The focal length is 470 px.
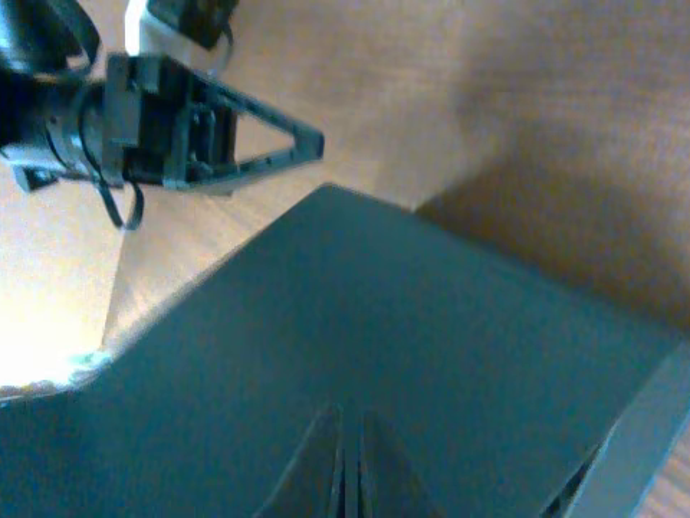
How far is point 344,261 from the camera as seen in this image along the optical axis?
226 millimetres

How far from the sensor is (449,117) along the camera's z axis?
1.064ft

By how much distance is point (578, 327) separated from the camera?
0.518ft

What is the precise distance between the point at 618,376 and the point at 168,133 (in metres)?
0.238

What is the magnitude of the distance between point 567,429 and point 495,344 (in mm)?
37

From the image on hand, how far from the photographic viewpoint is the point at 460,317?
0.590 feet

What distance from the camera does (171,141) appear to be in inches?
10.14

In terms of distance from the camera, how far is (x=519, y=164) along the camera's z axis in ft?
0.916

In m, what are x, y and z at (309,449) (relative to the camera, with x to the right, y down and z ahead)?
(-0.005, 0.030, 0.072)

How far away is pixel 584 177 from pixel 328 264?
147 millimetres

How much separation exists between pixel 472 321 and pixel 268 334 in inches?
3.45

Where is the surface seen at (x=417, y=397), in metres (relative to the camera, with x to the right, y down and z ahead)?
(0.025, 0.048, 0.160)

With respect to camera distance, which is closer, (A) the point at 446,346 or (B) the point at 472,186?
(A) the point at 446,346

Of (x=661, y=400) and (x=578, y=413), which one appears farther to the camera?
(x=661, y=400)

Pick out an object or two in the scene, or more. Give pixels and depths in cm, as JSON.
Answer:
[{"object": "lid", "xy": [442, 324], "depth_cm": 18.0}]

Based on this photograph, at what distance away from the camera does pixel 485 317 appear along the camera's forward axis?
17.6 cm

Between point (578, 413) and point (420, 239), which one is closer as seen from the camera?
point (578, 413)

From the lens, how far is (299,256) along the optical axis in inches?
9.32
